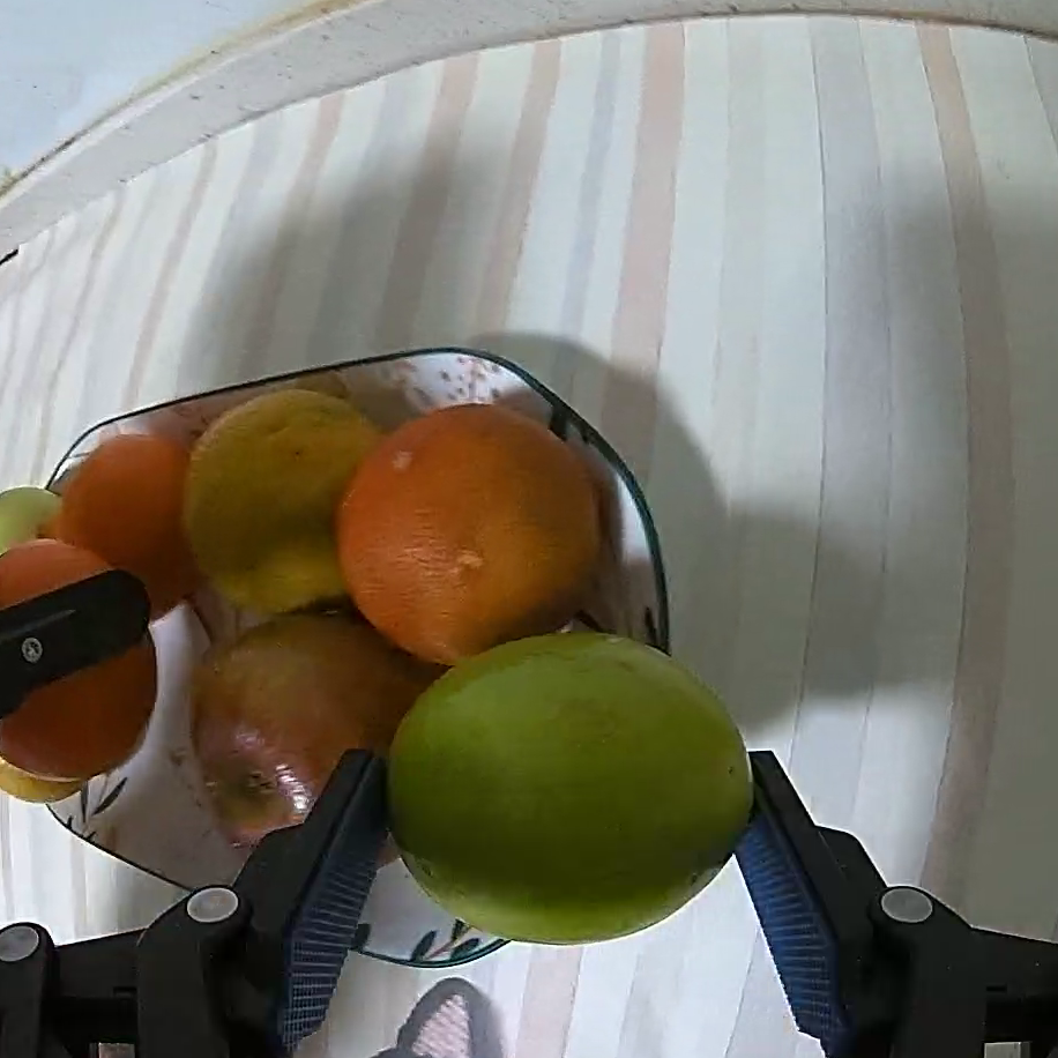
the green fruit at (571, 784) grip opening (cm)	5
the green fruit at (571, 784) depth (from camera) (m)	0.09
